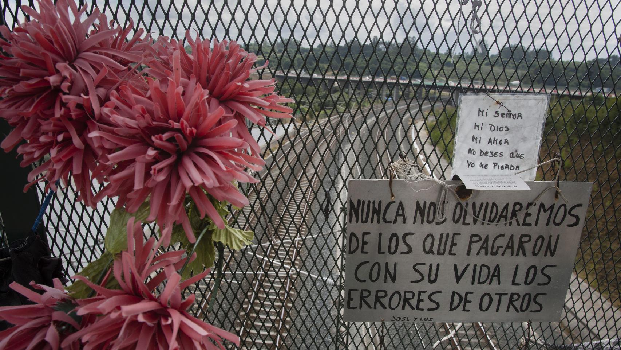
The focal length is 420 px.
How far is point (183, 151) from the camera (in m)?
0.36
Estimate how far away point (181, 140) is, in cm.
34.7
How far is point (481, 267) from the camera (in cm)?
68.0
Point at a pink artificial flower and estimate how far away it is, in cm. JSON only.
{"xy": [173, 152], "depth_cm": 35.4}
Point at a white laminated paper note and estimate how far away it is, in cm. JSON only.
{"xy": [498, 133], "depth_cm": 66.5}
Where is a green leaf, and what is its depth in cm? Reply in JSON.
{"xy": [200, 251], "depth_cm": 49.4}
